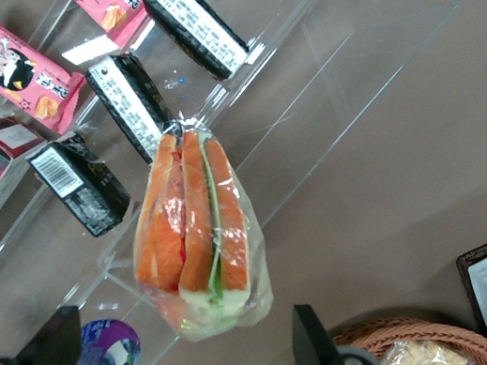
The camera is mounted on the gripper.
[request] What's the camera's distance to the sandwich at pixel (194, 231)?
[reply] Roughly 161 mm from the viewpoint.
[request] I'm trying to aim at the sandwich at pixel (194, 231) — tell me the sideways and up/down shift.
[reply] Go 2 mm right and 32 mm up.
